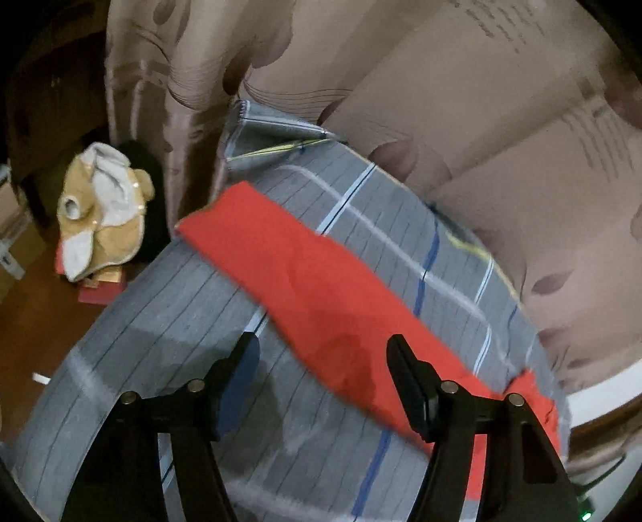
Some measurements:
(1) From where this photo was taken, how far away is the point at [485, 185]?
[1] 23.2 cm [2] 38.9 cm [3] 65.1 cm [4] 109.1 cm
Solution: 1
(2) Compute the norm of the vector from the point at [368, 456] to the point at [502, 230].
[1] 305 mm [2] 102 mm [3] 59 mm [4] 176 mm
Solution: 1
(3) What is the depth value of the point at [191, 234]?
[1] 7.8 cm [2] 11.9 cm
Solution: 2
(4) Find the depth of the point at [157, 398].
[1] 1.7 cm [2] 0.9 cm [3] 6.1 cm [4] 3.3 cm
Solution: 3
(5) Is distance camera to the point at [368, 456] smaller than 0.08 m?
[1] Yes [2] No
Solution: 2
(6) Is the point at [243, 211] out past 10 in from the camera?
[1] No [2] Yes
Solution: 1
